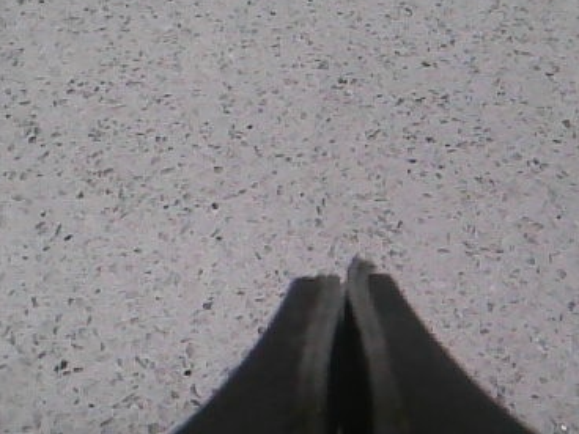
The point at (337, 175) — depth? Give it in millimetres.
Roughly 248 millimetres.
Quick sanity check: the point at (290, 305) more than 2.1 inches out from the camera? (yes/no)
Yes.
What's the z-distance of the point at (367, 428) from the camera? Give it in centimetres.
Roughly 9 centimetres.
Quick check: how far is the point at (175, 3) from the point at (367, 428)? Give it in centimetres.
Roughly 23 centimetres.
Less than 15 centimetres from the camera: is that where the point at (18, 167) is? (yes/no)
No.
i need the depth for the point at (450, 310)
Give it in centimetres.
Roughly 22 centimetres.
